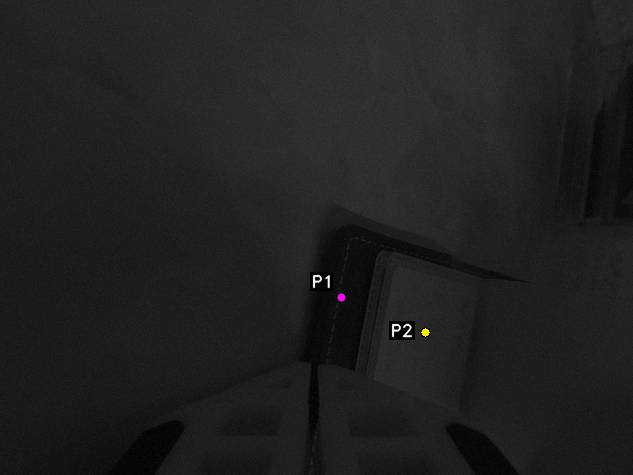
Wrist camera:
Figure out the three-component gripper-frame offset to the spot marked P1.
0.3 in to the right, 0.7 in up, 0.4 in forward.
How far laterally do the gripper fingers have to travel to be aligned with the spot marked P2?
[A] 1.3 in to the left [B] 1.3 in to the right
[B] 1.3 in to the right
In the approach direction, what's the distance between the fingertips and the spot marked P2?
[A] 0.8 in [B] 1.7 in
[A] 0.8 in
